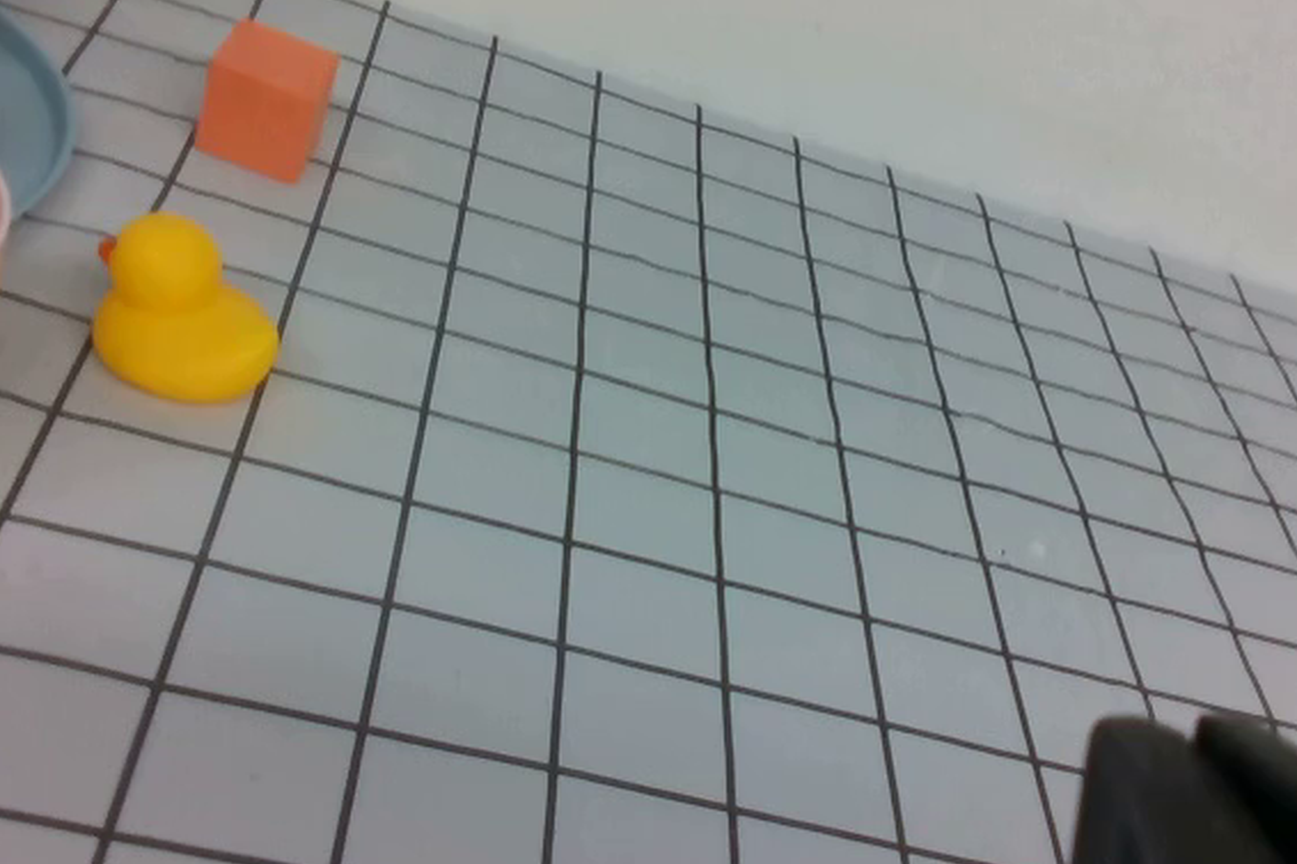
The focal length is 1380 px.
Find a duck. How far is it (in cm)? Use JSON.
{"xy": [179, 315], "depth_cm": 37.6}
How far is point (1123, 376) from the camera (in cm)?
59.5
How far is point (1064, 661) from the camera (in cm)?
44.3
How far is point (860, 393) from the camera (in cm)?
51.1
